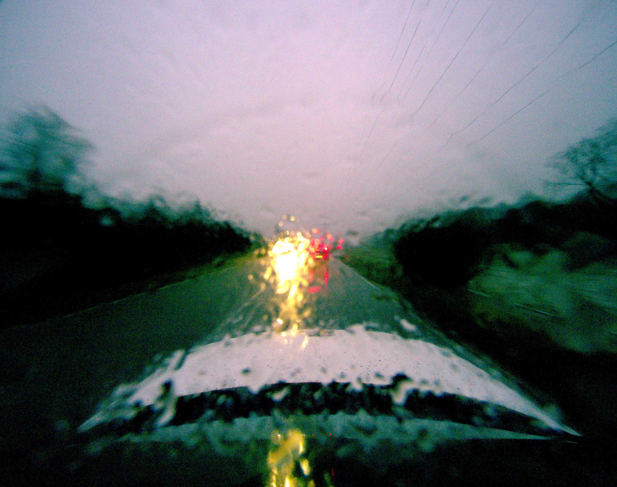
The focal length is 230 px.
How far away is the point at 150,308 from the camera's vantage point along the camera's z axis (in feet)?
18.9

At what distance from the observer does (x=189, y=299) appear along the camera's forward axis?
6.63 metres

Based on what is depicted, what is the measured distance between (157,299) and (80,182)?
8.42 metres

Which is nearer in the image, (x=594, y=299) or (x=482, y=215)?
(x=482, y=215)

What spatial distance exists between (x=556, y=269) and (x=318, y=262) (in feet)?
105

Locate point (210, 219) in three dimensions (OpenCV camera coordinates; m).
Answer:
(-14.19, -3.14, 31.93)

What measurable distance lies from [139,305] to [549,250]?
73.4 metres

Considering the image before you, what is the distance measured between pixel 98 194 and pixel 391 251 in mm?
17173

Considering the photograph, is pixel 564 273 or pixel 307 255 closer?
pixel 307 255

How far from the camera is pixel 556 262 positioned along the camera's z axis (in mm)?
35768

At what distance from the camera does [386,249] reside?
1419 cm

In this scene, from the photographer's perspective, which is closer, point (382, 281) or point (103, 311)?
point (103, 311)

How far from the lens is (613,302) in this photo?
14.3 metres

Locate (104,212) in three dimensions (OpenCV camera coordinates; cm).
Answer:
(-1082, -149, 1198)

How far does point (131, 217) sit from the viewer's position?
47.0ft

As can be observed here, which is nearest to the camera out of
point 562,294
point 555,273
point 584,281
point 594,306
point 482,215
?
point 482,215

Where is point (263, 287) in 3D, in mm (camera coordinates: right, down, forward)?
(-1695, 1525, 7895)

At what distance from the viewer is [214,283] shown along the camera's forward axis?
9.35 meters

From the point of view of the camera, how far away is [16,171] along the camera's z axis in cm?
920

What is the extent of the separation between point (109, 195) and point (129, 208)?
4.14 feet

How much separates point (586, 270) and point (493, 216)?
32192mm

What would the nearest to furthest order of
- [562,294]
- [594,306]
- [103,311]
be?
[103,311]
[594,306]
[562,294]

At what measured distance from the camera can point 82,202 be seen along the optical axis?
34.1ft
